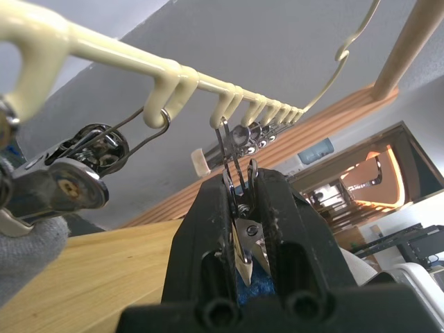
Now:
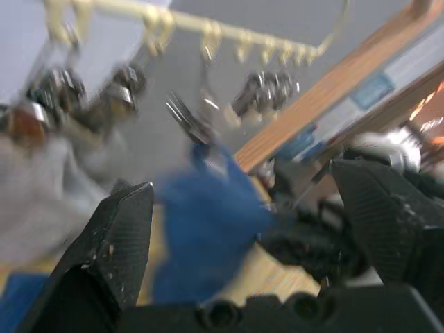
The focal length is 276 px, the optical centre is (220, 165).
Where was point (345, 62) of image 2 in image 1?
[308, 122]
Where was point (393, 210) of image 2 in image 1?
on the gripper
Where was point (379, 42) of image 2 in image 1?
[342, 112]
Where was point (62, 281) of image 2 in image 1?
on the gripper
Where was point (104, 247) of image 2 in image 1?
on the gripper
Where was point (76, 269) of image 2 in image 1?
on the gripper
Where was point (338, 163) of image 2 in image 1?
on the gripper
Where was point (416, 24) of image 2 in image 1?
[375, 105]
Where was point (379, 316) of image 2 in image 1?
on the gripper
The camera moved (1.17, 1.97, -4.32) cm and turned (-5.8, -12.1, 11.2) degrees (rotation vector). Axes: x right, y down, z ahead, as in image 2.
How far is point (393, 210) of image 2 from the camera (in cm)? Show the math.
Match in image 1: it moves with the camera, so can't triangulate
Depth by eye ≈ 7.1 cm
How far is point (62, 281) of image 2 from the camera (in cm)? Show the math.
Match in image 1: it moves with the camera, so can't triangulate
Depth by eye ≈ 6.0 cm
